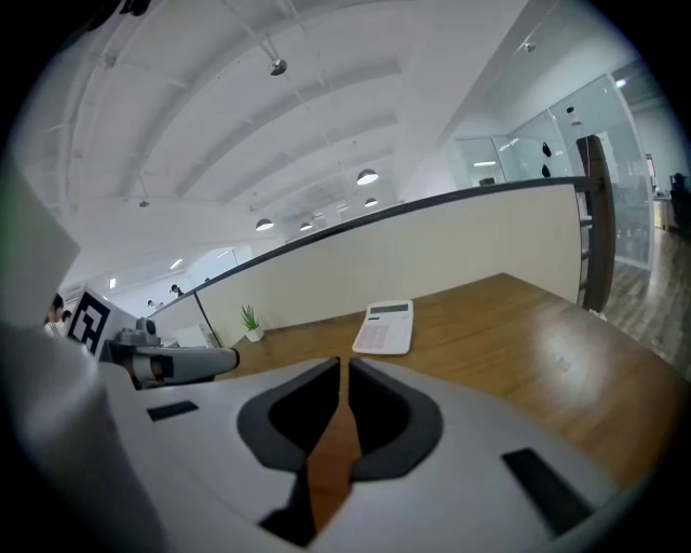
Operator: Is the surface at (315, 145) nearer to the camera than the calculator at (385, 328), or the other way round?
Robot: The calculator at (385, 328)
Operator: Taking 0.5 feet as the threshold, is the surface at (380, 311) beyond it from the camera?
Robot: Yes
Operator: Which sits closer to the camera, the surface at (207, 204) or the surface at (200, 246), in this frame?
Robot: The surface at (207, 204)
Operator: Give me the direct distance from the surface at (315, 145) to the surface at (263, 233). Give it in feet.
Robot: Around 11.4 feet
Operator: distance from camera to the surface at (312, 190), in feet?
Robot: Around 14.7 feet
Operator: Which object, the surface at (263, 233) or the surface at (309, 147), has more distance to the camera?
Robot: The surface at (263, 233)
Operator: How far apart, point to point, are the surface at (207, 204) and the calculator at (385, 328), in feet?
Robot: Around 17.8 feet
